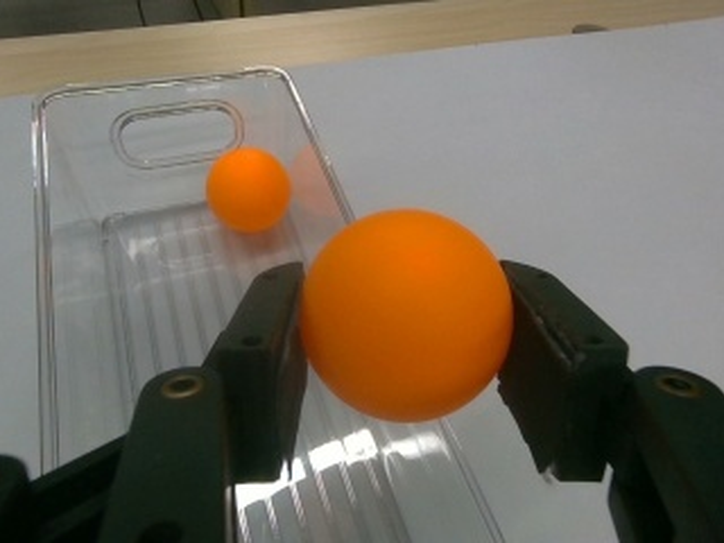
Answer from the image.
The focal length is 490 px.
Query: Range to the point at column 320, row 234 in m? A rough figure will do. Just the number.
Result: 0.26
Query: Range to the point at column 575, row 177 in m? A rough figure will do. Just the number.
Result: 0.31
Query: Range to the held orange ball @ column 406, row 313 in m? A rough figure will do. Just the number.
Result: 0.07
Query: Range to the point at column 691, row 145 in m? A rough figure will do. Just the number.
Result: 0.34
